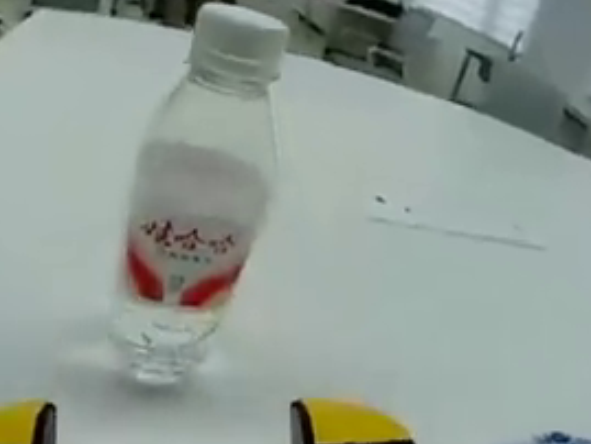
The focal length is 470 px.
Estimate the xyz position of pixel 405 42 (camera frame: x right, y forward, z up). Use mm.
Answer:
(826, 3082, 1223)

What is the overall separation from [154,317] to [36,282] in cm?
11.1

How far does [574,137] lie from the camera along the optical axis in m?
2.02

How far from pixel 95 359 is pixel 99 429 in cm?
4.3

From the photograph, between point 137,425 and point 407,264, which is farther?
point 407,264

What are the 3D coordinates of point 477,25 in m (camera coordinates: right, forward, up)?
(1.553, 3.346, 1.509)

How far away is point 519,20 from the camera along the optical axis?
2944 mm

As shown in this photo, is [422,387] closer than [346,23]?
Yes

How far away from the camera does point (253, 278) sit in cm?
32.6

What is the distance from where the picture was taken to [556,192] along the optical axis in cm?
81.3

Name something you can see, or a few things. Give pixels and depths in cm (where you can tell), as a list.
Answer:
- water bottle (196, 201)
- white table (510, 337): 37.5 cm

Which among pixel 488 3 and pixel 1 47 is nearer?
pixel 1 47

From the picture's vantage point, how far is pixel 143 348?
0.21m

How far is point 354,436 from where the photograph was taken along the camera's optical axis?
9.1cm

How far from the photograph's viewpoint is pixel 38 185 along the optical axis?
32.3 cm

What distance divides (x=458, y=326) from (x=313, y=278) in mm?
130

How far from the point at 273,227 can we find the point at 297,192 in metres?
0.07

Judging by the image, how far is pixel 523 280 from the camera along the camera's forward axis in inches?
18.43
